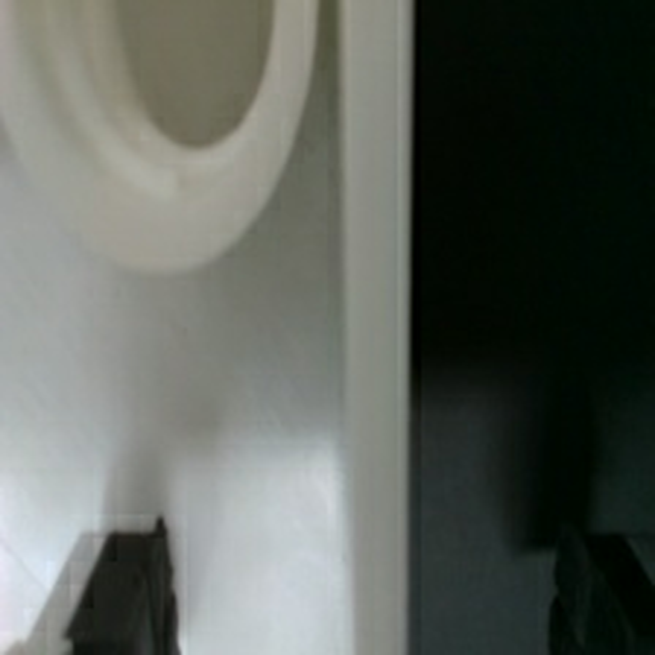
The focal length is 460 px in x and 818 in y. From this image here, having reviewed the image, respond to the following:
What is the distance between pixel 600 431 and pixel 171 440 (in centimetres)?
8.0

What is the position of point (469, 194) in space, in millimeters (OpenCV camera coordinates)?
(24, -12, 80)

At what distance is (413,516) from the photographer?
0.090 m

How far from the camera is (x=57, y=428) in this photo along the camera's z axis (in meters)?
0.083

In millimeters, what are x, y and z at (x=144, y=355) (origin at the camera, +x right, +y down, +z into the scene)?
(-33, 3, 81)

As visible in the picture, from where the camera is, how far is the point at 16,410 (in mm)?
82

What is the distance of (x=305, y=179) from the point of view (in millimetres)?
77

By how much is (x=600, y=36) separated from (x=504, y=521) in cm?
5.2

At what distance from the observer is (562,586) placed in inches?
3.56

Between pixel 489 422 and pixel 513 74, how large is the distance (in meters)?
0.035

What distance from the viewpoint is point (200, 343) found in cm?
8.1

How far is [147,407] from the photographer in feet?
0.272

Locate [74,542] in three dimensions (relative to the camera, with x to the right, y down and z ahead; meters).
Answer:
(-0.048, 0.023, 0.087)

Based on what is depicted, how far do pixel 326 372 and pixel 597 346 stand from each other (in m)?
0.050

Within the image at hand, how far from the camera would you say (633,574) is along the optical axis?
0.071 meters

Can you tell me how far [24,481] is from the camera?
85 millimetres

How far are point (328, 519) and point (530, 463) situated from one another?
39 mm

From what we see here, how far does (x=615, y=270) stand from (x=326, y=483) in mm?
56
